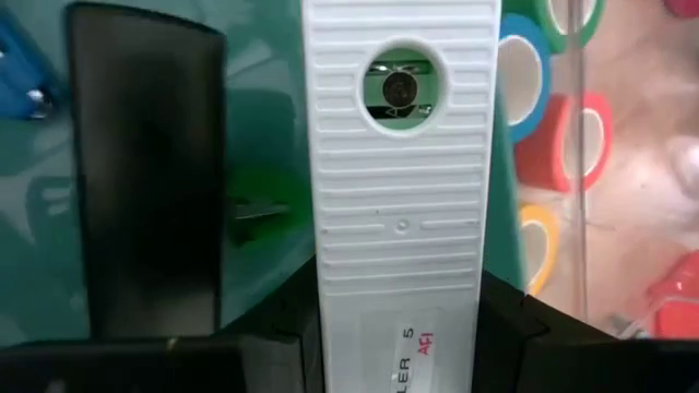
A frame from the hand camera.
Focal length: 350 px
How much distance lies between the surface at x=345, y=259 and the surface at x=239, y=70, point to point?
about 0.098 meters
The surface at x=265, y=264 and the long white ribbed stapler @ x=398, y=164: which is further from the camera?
the surface at x=265, y=264
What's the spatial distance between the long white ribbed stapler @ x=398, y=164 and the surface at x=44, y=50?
about 0.116 meters
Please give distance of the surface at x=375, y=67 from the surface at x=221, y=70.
about 0.050 meters
